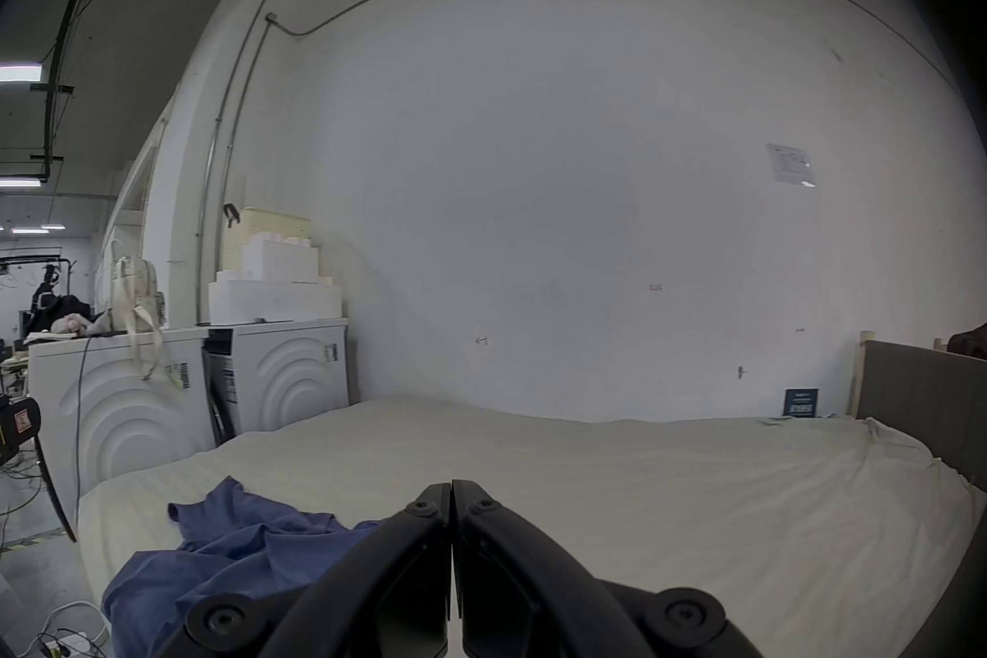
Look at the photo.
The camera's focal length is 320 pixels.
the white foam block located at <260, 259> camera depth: 40 inches
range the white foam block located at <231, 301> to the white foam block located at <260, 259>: 8 inches
